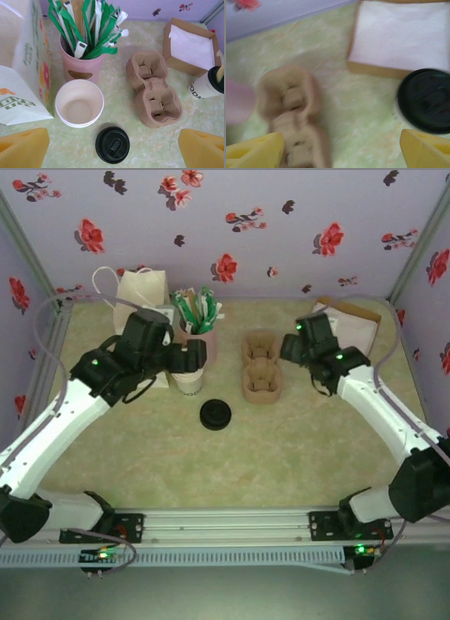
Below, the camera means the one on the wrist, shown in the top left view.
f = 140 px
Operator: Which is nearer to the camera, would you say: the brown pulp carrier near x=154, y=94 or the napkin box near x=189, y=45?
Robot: The brown pulp carrier
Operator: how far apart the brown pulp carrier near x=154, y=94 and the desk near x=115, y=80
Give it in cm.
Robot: 13.3 centimeters
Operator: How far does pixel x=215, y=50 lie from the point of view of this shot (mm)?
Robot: 568 millimeters
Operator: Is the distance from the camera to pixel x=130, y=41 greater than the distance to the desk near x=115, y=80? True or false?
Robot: True
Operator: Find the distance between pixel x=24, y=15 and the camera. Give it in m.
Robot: 0.157 meters
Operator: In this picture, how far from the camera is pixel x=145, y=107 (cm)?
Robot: 33.4 centimeters
